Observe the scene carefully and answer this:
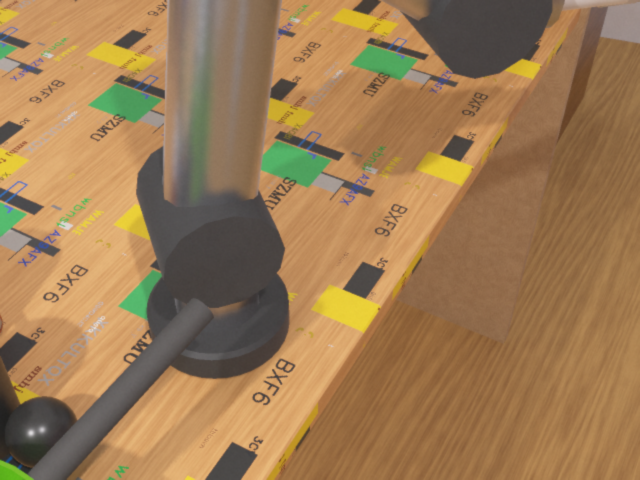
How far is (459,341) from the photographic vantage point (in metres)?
1.78

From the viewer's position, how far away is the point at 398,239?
882 millimetres

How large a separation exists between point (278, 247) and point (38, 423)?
231 mm

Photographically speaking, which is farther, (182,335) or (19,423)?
(19,423)

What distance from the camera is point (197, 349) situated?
2.410ft

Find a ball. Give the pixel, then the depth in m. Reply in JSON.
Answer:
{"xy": [37, 428], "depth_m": 0.656}

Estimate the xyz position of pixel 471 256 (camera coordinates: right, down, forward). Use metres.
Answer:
(0.297, 0.032, 1.663)

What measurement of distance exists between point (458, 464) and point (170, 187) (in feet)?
3.59

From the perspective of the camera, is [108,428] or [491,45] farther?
[491,45]

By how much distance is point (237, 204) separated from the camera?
0.65 metres

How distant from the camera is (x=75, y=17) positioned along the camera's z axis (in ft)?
3.92

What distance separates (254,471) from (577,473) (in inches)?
41.25

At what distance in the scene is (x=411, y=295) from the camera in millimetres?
1827

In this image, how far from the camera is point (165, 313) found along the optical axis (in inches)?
30.05

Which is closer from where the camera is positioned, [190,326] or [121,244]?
[190,326]

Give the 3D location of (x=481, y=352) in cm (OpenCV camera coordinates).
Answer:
(33.6, 23.4, 176.0)

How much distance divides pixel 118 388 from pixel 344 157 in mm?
466

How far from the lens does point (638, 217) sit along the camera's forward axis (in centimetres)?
205.4
